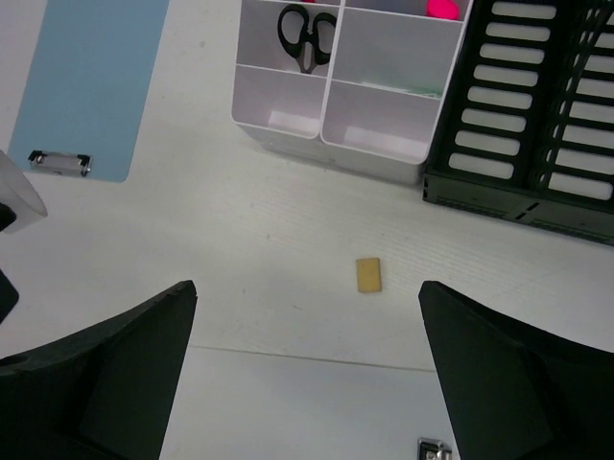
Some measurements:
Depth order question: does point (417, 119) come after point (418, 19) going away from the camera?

Yes.

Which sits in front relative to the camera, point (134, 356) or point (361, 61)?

Point (134, 356).

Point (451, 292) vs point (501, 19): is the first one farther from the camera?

No.

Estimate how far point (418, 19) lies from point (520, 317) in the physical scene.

26 centimeters.

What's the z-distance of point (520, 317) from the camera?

33 centimeters.

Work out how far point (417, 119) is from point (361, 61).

8 centimeters.

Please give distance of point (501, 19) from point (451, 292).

37 centimeters.

